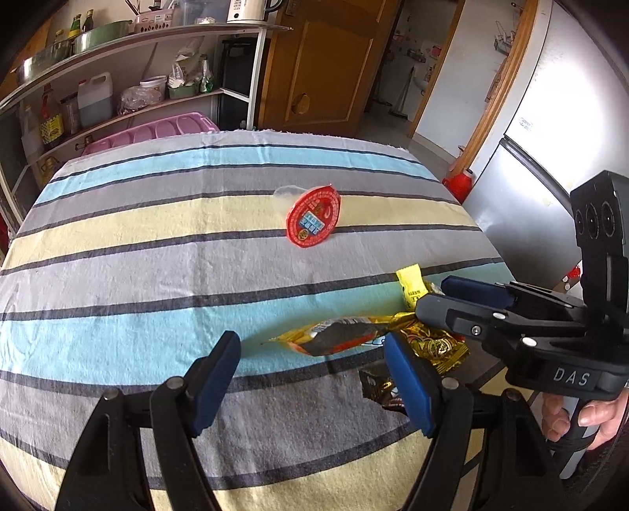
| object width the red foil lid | 5 cm |
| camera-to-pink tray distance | 69 cm |
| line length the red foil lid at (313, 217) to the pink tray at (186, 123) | 87 cm |
